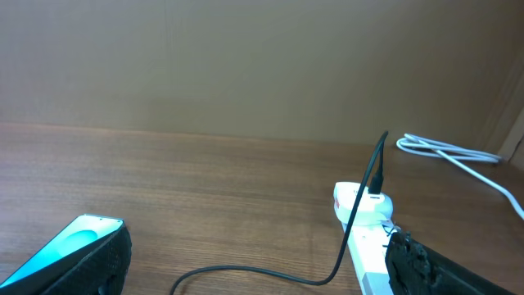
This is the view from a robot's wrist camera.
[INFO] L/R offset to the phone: left 8.6 in
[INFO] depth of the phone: 13.1 in
